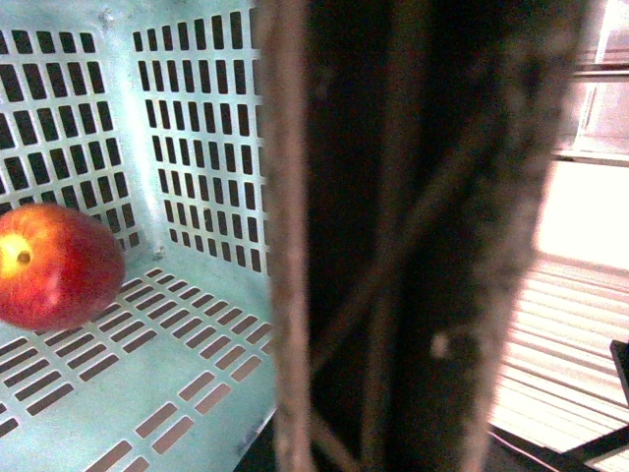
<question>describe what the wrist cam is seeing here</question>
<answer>A pale green plastic basket with slotted walls and floor has a shiny red and yellow round fruit in it, at the left edge of the view. A dark, blurry object very close to the camera blocks the middle of the frame. On the right there's a pale background with fine lines and a black piece at the edge.</answer>
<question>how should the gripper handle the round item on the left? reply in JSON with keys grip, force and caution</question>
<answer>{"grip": "close around both sides of the round body", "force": "light", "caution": "smooth surface may slip or roll, and avoid bumping the container wall"}</answer>
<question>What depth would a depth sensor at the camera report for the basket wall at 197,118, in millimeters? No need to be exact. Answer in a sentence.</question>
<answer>The basket wall at 197,118 appears at a camera distance of 254 millimetres.</answer>
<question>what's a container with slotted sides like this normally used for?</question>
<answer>It's normally used for holding or carrying items while letting air and water through.</answer>
